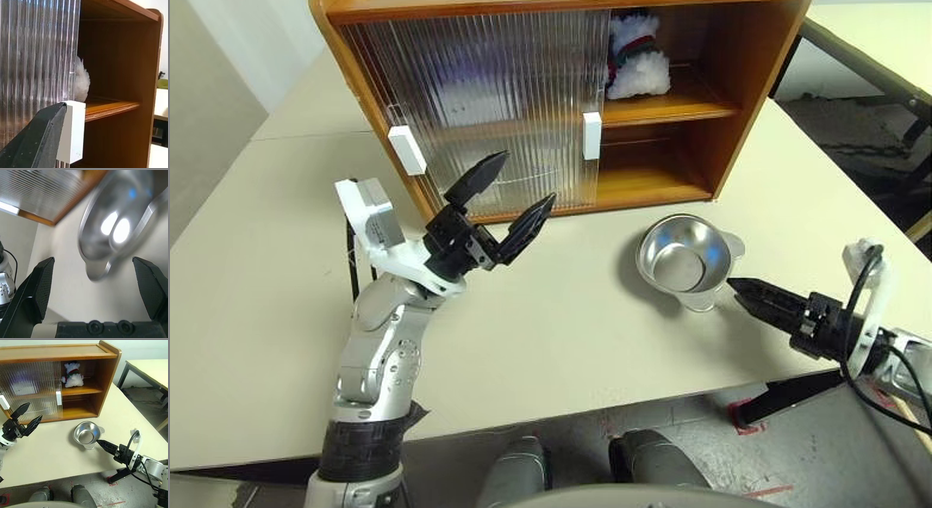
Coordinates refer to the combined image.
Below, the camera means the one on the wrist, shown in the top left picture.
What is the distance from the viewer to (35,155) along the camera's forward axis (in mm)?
75

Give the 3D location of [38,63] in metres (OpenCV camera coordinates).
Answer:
(-0.038, -0.018, 0.230)

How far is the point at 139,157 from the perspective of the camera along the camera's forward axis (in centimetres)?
45.1

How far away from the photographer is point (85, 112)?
1.041 ft

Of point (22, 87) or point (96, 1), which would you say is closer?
point (22, 87)

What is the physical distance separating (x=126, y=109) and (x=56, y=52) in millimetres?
182

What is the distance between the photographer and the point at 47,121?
8.9 centimetres

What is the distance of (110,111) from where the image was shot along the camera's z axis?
355 mm

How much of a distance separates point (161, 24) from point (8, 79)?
0.29 meters

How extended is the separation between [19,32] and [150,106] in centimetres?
28.2

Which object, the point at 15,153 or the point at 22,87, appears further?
the point at 22,87

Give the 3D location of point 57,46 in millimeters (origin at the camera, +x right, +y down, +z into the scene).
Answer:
(-24, -35, 245)

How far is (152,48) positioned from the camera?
41.9 cm

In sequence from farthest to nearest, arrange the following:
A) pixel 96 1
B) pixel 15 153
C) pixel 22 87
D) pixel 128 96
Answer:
pixel 128 96 > pixel 96 1 > pixel 22 87 > pixel 15 153

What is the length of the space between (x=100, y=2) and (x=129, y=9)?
49mm

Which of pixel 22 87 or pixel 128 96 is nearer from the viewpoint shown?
pixel 22 87

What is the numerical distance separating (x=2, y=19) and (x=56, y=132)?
0.430ft

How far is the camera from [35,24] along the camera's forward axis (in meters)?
0.22

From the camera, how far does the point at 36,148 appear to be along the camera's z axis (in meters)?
0.08

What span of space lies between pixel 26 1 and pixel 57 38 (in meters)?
0.04

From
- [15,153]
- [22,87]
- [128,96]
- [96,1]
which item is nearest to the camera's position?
[15,153]

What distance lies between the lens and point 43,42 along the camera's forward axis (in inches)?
9.10

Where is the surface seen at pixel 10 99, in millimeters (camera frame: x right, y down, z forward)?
(-57, 13, 211)
